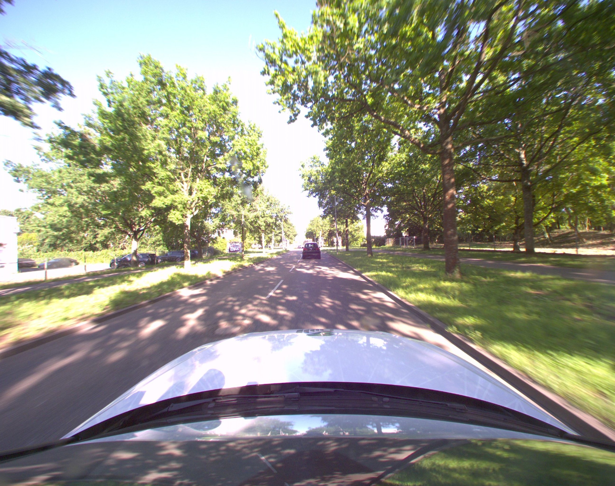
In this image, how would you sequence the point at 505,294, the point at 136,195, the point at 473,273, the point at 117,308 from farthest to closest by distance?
the point at 136,195 > the point at 473,273 > the point at 117,308 > the point at 505,294

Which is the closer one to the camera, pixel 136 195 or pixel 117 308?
pixel 117 308

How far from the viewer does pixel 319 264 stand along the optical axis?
664 inches

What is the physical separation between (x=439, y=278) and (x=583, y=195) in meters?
17.5

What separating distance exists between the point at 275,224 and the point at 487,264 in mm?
30455

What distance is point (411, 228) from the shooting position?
45.8 m

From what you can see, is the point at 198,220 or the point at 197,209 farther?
the point at 198,220

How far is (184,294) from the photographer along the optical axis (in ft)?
25.6

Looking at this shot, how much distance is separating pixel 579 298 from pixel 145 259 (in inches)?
1245

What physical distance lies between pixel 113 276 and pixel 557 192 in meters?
30.4

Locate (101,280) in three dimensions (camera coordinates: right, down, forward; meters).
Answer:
(-9.54, 1.75, 10.46)

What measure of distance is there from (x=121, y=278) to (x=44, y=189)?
11.1 m

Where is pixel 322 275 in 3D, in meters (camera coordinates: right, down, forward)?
(0.49, 1.58, 10.87)

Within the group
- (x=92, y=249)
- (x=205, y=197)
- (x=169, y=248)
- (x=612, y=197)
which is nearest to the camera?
(x=205, y=197)

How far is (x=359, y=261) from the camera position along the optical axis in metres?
16.0

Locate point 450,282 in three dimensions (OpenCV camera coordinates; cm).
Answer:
(439, 127, 731)

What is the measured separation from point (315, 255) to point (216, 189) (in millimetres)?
10943

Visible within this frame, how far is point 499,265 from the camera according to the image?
34.5ft

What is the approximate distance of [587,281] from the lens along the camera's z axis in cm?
617

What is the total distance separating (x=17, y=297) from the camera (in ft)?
22.1

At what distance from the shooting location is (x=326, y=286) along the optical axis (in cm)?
815

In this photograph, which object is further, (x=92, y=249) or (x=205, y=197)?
(x=92, y=249)

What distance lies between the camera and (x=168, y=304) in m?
6.64
